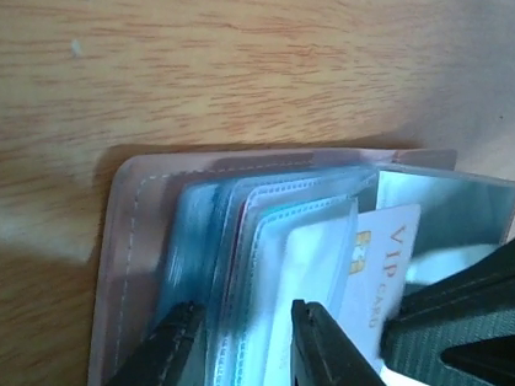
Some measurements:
How far are you from the white credit card at (386, 230)? Measure from the fingertips.
Options: 52 millimetres | 25 millimetres

52 millimetres

